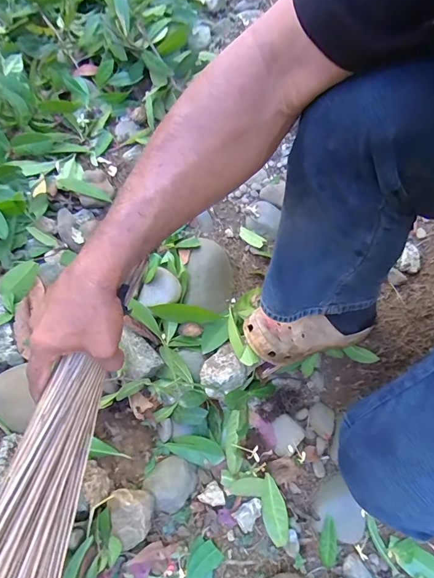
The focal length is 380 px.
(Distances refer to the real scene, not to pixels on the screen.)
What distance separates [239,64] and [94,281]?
20.6 centimetres

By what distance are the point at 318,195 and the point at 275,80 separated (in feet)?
0.367

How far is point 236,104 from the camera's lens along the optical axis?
0.305m

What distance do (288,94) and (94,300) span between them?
0.760 feet

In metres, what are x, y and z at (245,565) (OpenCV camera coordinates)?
(0.039, 0.382, 0.506)

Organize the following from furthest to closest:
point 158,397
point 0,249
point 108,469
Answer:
point 0,249
point 158,397
point 108,469

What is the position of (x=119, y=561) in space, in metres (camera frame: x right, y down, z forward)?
(-0.127, 0.356, 0.477)

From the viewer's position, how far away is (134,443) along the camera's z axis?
56.9cm

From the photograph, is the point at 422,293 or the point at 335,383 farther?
the point at 422,293

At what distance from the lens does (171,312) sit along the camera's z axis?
617 millimetres

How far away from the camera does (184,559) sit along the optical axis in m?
0.498

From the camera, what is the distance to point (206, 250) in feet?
2.164

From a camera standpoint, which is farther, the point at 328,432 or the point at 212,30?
the point at 212,30

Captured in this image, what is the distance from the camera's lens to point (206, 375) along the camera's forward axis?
57.3cm

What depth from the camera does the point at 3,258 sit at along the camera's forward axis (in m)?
0.644

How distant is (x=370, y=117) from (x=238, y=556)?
1.809 ft

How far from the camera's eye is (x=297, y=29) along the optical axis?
276mm

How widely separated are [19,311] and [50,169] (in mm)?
315

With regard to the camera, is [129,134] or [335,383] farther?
[129,134]

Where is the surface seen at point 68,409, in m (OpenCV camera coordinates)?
(-0.142, 0.115, 0.355)

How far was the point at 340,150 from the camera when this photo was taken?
316 mm

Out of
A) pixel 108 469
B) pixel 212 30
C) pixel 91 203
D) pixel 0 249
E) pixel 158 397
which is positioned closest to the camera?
pixel 108 469

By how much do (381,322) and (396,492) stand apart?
1.227ft
